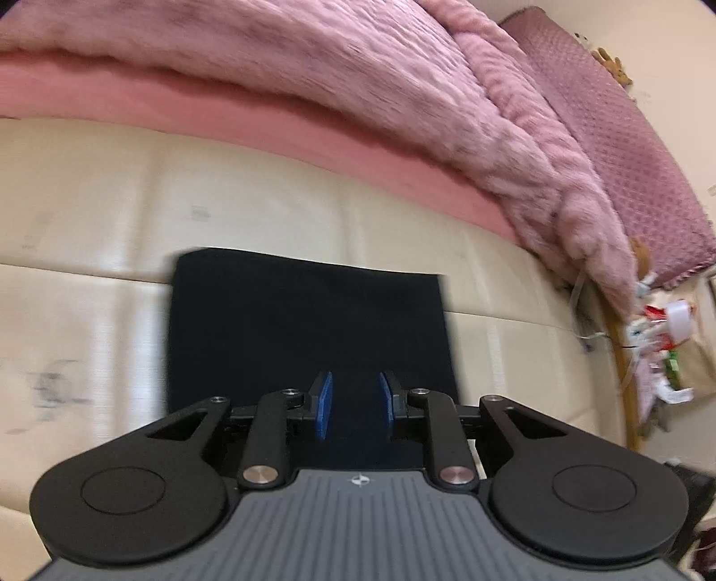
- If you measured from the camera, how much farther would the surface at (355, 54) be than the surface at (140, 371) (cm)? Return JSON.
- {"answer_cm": 12.6}
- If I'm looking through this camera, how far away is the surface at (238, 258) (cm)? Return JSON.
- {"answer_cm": 25.2}
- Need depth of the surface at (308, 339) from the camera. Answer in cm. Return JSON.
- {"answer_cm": 26.0}
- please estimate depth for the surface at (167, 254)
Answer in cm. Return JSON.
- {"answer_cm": 22.2}
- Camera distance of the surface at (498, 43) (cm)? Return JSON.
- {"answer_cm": 84.1}
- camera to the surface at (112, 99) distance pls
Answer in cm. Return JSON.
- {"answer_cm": 22.2}
